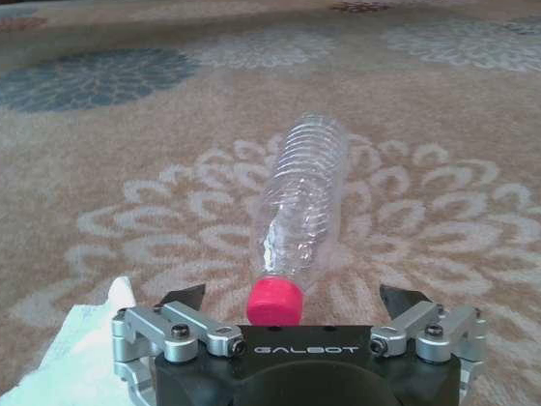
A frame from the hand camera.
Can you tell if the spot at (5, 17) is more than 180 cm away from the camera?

No.

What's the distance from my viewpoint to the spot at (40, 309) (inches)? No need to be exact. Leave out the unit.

10

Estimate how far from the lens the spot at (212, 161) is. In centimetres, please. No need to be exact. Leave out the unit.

42

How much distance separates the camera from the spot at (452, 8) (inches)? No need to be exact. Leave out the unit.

44

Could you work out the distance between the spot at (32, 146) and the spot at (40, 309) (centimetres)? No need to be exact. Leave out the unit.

28

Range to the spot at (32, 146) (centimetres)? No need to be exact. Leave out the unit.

47

